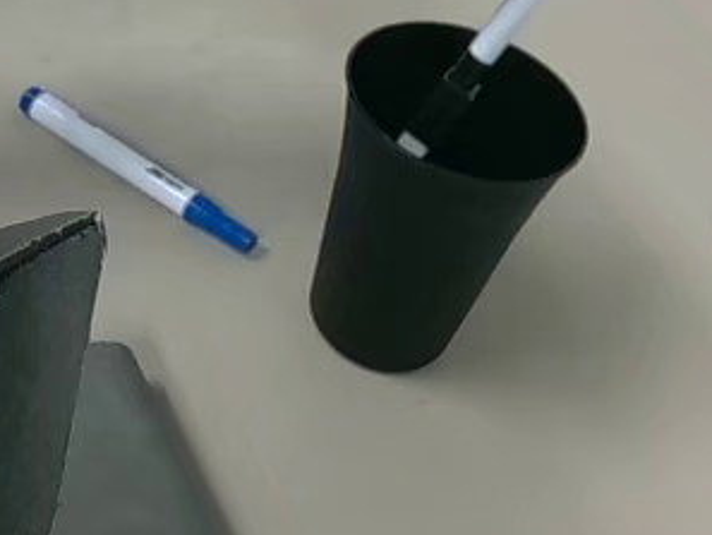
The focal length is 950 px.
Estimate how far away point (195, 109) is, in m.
0.43
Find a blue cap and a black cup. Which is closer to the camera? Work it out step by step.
Blue cap: pixel (204, 212), depth ~ 37.3 cm
Black cup: pixel (418, 229), depth ~ 29.3 cm
Comparison: 29.3 < 37.3
Answer: black cup
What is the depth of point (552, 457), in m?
0.34
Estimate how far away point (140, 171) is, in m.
0.39
